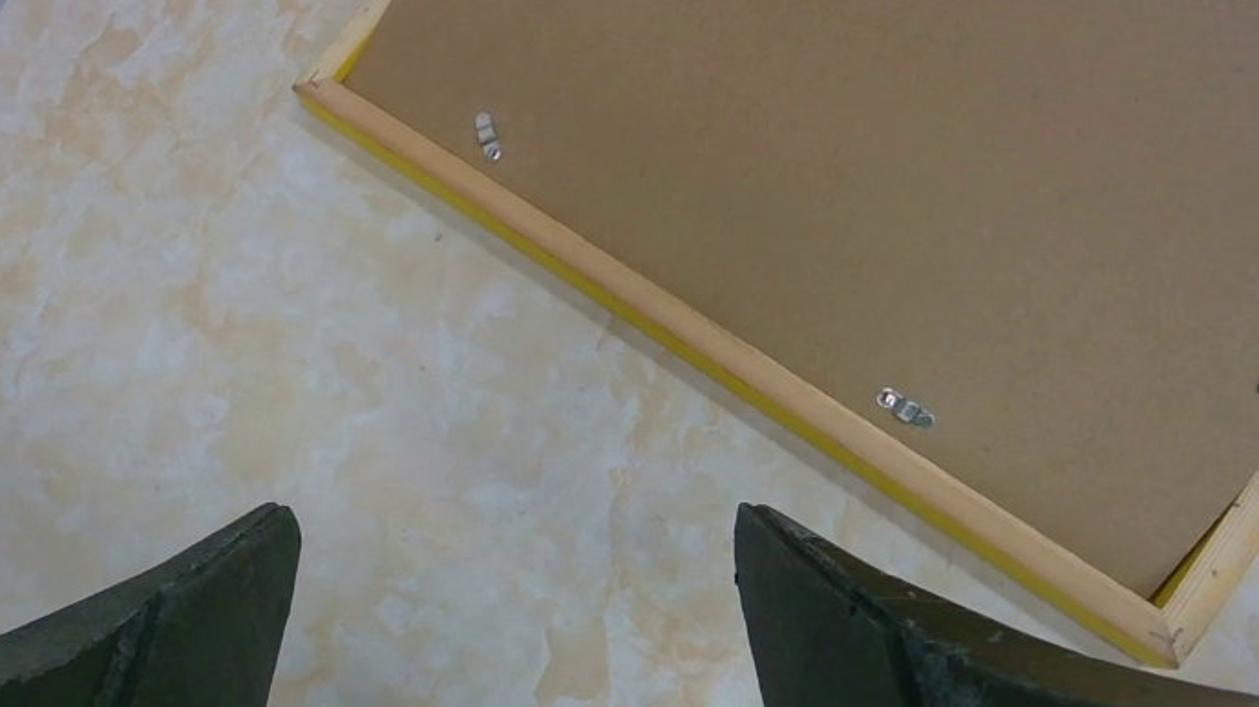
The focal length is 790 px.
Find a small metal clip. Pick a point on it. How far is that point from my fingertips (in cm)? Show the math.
Where the fingertips would meet: at (513, 528), depth ≈ 14.9 cm
Small metal clip: at (912, 415), depth ≈ 31.3 cm
Forward = object depth - fingertip depth = 31.3 - 14.9 = 16.4 cm
Right of the fingertips ≈ 15.9 cm
Down from the fingertips ≈ -2.3 cm
Distance = √(forward² + right² + down²) = √(16.4² + 15.9² + (-2.3)²) = 23.0 cm
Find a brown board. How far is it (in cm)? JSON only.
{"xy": [938, 179], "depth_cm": 33.5}
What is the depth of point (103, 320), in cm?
38.9
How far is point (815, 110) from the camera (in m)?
0.351
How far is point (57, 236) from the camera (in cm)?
40.4
